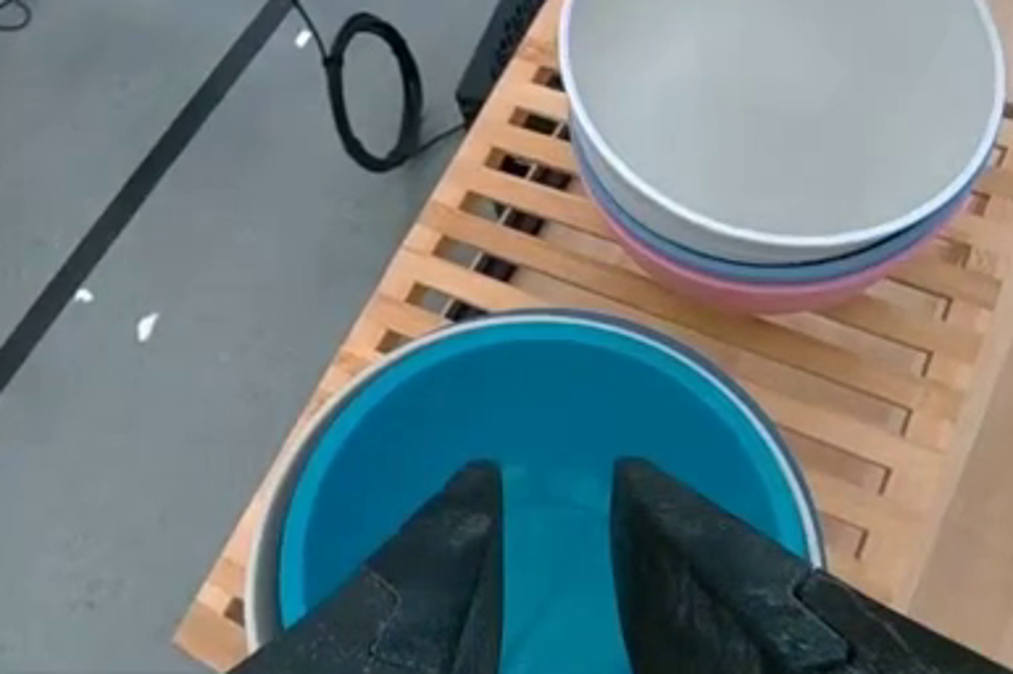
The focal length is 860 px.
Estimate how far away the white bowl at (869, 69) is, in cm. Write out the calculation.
True size ≈ 14.2 cm
Edges: (564, 71), (1003, 71)
Size in the image = 1003 − 564 = 439 px
Depth = focal length × true size / size in the image = 860 × 14.2 / 439 = 27.8 cm
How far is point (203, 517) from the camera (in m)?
1.459
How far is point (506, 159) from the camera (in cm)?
43.0
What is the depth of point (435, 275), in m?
0.403
